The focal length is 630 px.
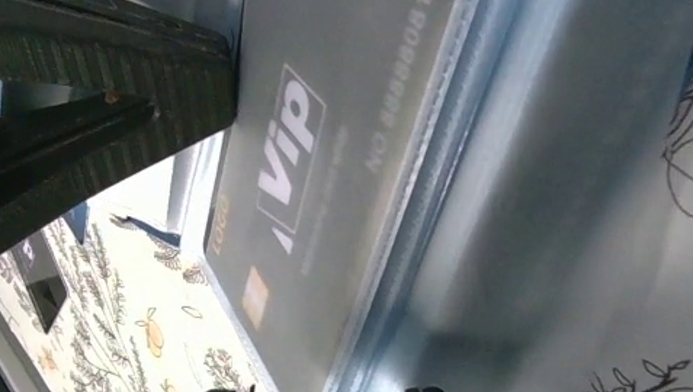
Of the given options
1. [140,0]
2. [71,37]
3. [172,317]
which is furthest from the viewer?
[172,317]

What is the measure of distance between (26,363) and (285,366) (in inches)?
11.42

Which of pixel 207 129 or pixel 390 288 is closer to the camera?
pixel 390 288

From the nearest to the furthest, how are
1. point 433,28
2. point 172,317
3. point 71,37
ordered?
point 433,28, point 71,37, point 172,317

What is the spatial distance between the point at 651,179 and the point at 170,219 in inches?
4.50

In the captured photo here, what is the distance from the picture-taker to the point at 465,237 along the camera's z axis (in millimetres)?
83

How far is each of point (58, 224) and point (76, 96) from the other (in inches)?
4.89

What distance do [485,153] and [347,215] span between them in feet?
0.085

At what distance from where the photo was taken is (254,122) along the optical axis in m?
0.113

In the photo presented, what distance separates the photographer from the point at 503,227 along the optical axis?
8.2cm

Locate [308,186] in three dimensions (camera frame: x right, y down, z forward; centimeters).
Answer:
(-0.6, -0.2, 10.3)

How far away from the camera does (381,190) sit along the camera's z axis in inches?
3.47

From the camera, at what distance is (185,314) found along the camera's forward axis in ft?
0.579

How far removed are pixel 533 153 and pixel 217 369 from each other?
122mm

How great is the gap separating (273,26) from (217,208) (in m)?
0.044

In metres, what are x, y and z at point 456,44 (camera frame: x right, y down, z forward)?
(0.013, -0.018, 0.073)

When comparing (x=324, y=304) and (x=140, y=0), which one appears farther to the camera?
(x=140, y=0)

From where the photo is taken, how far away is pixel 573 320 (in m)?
0.089

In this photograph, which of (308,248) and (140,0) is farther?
(140,0)

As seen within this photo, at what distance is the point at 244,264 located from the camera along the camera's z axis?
0.410ft

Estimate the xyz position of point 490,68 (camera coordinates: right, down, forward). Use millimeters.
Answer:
(17, -15, 74)

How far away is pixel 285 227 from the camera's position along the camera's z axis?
0.363 ft

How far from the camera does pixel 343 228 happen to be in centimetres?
9.7
